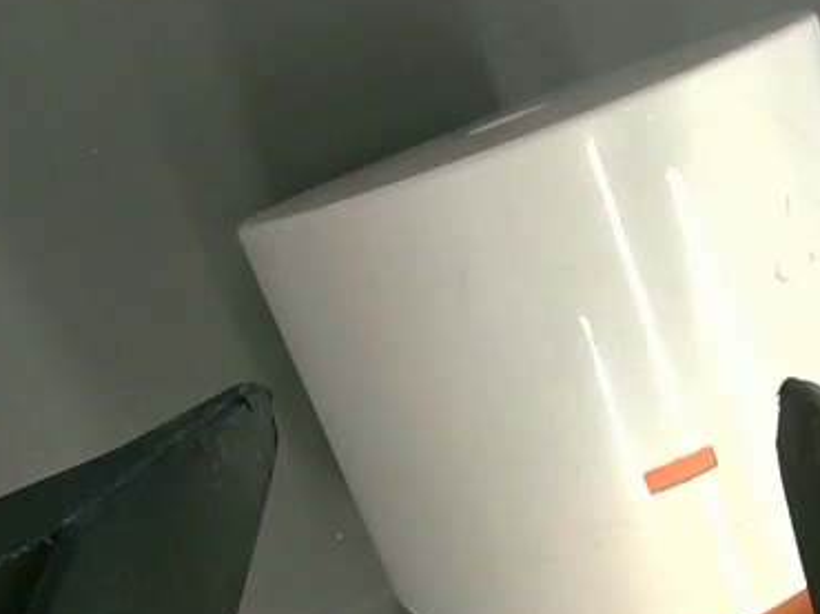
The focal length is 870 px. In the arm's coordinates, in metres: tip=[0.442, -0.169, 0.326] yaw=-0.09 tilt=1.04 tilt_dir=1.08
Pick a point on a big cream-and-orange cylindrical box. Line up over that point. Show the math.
Big cream-and-orange cylindrical box: at (595, 380)
Where the gripper would land: (171, 354)
Error right in the picture ≈ 0.073 m
Error up in the picture ≈ -0.002 m
Picture right, in the arm's axes = (cos(yaw), sin(yaw)) = (cos(-0.09), sin(-0.09)) = (0.996, -0.090)
Picture up, in the arm's axes = (-sin(yaw), cos(yaw)) = (0.090, 0.996)
Move = error right × picture right + error up × picture up = 0.073 × (0.996, -0.090) + (-0.002) × (0.090, 0.996) = (0.073, -0.009) m
New position = tip + move = (0.442, -0.169) + (0.073, -0.009) = (0.515, -0.178) m
Distance to move = √(0.073² + (-0.009)²) = 0.074 m
Already lined up (within 0.02 m)? 0.074 ≥ 0.02, so no
